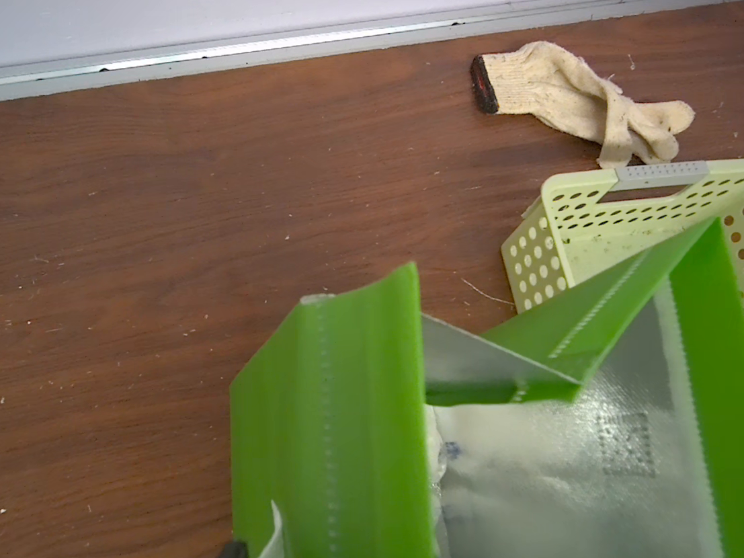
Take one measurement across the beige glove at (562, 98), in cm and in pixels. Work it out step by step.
Physical span ≈ 21.1 cm
Opposite edges: (475, 59), (677, 150)
Span in pixels = √((677 - 475)² + (150 - 59)²) = 222 px
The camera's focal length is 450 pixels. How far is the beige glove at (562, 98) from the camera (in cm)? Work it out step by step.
Distance = focal length × physical span / span in pixels = 450 × 21.1 / 222 = 42.8 cm
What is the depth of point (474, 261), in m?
0.398
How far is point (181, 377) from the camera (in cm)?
34.3
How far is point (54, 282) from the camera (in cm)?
35.4
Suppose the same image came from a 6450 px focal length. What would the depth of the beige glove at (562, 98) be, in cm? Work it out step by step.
Distance = focal length × physical span / span in pixels = 6450 × 21.1 / 222 = 613.0 cm
